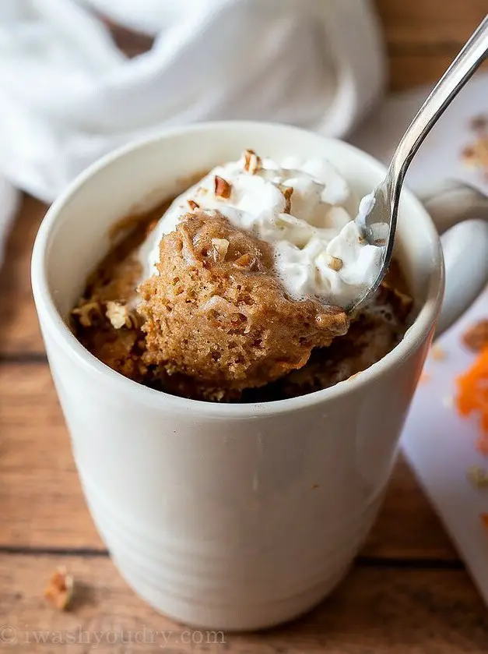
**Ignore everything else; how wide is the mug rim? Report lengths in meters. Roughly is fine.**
Roughly 0.08 meters

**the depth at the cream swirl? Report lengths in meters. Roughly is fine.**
Roughly 0.26 meters

